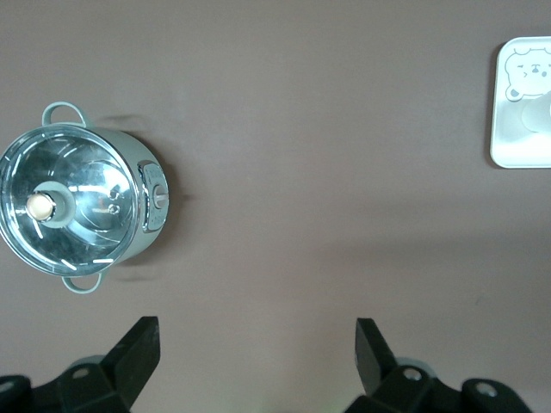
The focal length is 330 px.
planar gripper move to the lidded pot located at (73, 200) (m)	left 0.294 and up 0.047
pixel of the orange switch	No orange switch visible
